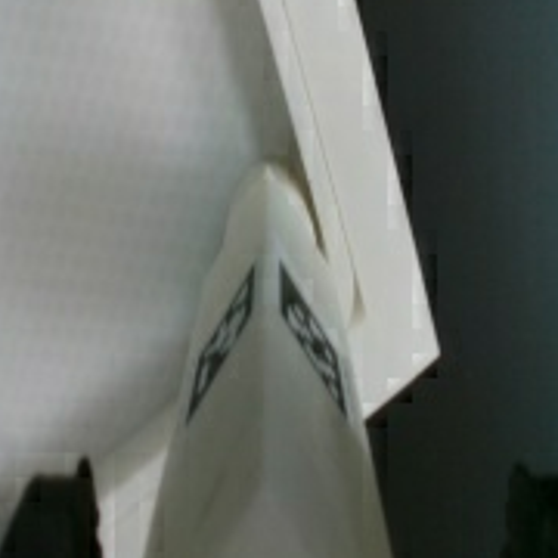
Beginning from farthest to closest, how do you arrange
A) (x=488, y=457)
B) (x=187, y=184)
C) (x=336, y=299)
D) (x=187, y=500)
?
(x=488, y=457), (x=187, y=184), (x=336, y=299), (x=187, y=500)

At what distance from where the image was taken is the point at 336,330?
0.462ft

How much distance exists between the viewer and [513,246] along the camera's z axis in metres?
0.208

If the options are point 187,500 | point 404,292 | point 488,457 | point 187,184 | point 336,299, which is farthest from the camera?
point 488,457

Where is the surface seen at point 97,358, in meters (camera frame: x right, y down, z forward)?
(-0.078, 0.019, 0.209)

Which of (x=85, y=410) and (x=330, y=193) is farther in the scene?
(x=85, y=410)

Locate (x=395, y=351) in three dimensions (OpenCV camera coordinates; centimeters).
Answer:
(4.3, 1.5, 18.5)

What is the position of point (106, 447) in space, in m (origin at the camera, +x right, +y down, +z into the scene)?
(-0.075, 0.041, 0.214)

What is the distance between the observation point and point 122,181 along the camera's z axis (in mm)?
201

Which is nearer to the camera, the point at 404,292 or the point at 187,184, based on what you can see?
the point at 404,292

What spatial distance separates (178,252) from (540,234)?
0.152m

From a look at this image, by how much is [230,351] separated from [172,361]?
11.0 cm

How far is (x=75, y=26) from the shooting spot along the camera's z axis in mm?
189

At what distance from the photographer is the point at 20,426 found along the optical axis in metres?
0.213

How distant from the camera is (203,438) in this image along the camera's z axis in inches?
3.74

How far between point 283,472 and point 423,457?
16.6cm

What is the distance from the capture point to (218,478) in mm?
79

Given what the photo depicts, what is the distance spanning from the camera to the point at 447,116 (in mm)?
199

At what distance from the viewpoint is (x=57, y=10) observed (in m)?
0.187

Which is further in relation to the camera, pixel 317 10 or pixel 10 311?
pixel 10 311

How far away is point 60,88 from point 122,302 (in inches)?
2.15

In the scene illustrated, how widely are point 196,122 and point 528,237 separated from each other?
5.55 inches

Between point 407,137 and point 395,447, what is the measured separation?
0.256ft
